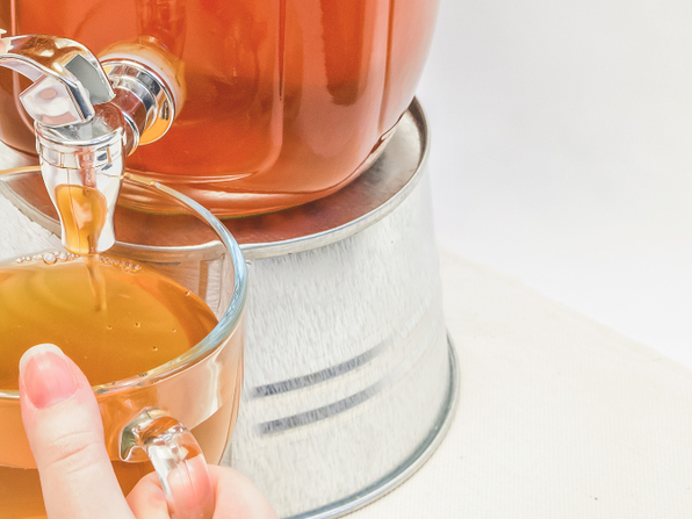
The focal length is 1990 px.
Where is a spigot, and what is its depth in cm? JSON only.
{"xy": [86, 123], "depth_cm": 56.6}
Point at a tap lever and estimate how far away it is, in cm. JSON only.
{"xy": [50, 77], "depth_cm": 55.9}
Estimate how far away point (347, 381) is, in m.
0.668
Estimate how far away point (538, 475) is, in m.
0.690
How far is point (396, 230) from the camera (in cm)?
67.0
